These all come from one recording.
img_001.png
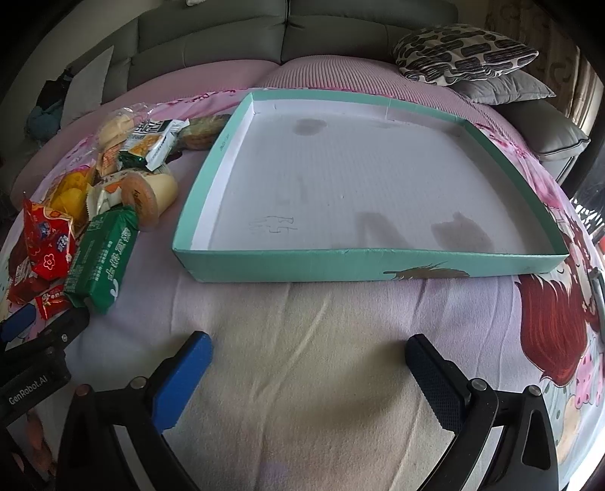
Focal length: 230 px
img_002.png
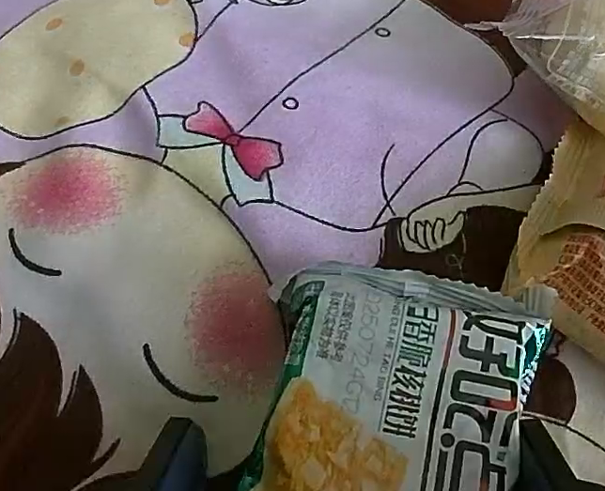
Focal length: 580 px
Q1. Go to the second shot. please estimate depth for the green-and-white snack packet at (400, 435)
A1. about 10cm

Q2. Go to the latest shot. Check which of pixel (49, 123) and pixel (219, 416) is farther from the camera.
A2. pixel (49, 123)

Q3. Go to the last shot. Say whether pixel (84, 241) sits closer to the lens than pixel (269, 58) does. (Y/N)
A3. Y

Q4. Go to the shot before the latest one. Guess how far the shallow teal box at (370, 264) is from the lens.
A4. about 10cm

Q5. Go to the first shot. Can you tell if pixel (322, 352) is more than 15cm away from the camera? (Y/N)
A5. N

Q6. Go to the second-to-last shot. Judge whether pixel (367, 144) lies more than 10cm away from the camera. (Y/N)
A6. Y

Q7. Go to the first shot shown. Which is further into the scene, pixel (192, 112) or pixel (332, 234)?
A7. pixel (192, 112)

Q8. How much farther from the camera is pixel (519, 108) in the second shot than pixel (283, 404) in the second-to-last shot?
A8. 7cm

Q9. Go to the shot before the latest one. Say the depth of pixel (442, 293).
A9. about 12cm

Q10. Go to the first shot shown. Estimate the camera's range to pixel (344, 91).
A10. about 21cm

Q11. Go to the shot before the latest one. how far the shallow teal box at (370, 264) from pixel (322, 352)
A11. about 5cm

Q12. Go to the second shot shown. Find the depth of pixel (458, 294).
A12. about 11cm

